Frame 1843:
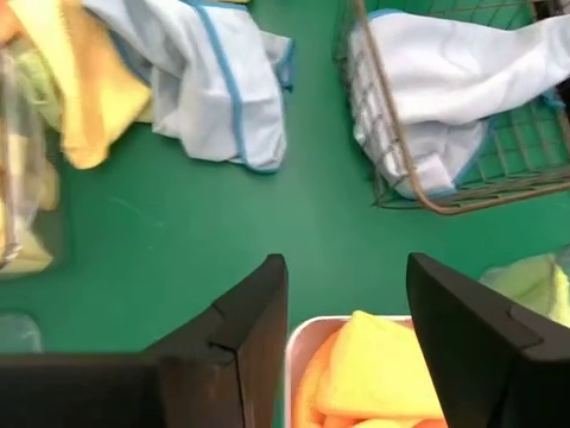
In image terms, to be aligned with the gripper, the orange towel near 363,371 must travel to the left.
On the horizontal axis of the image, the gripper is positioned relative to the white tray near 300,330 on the right.
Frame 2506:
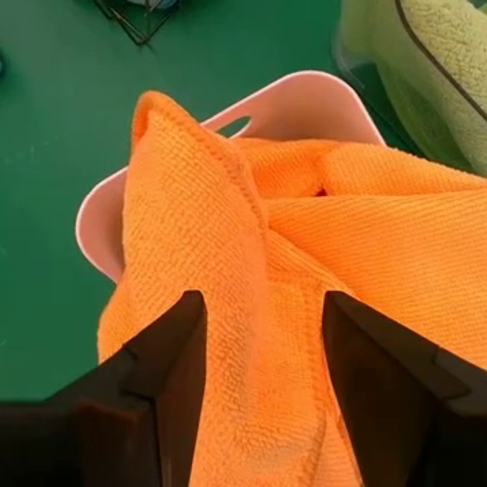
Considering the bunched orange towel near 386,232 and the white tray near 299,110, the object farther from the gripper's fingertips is the white tray.
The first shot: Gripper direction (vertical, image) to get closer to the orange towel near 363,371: down.
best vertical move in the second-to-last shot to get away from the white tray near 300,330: up
